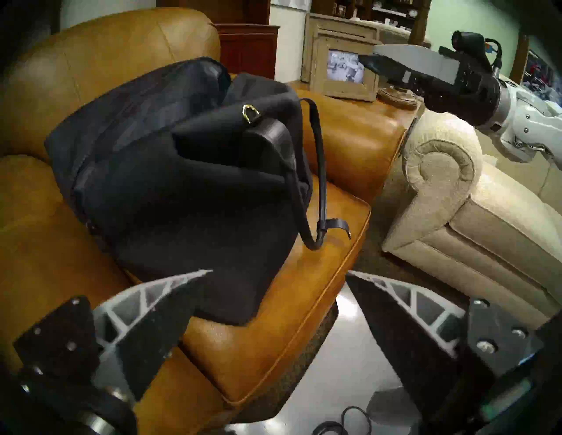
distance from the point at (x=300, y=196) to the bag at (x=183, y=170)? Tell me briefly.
Around 5.0 inches.
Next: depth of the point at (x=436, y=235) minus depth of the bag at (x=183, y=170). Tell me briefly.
Around 23.9 inches deeper.
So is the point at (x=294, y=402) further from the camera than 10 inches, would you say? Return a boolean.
True
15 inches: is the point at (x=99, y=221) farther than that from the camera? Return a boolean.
False
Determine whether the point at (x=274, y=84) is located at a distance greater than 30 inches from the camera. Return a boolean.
False
